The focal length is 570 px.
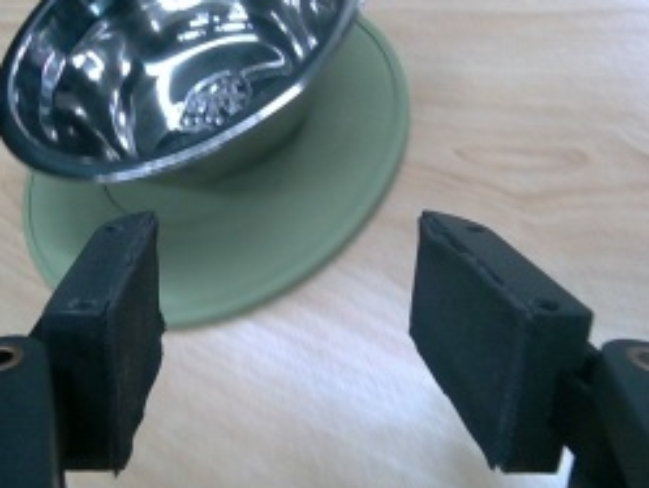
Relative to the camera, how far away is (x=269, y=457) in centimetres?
15.5

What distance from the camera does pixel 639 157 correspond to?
6.86 inches

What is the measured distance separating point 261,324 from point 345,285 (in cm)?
2.8

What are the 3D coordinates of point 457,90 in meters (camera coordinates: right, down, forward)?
(0.045, -0.053, 0.202)

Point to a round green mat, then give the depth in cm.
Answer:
(314, 212), 18.6 cm

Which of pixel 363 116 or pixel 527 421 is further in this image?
pixel 363 116

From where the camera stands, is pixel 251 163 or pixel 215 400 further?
pixel 251 163

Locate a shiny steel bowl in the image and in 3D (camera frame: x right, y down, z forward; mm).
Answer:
(191, 35), at (-55, -87, 228)

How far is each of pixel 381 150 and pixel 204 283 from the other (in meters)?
0.073

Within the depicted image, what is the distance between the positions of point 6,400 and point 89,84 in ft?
0.611

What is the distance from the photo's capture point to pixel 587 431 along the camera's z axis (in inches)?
2.91

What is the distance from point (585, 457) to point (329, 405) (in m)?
0.092

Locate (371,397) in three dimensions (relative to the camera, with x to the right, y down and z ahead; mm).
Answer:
(12, 41, 158)

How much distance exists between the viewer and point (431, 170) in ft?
0.617

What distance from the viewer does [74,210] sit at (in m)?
0.212

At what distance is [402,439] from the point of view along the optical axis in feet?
0.495

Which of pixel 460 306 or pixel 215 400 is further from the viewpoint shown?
pixel 215 400

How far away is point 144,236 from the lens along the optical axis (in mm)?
90

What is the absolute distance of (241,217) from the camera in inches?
7.52
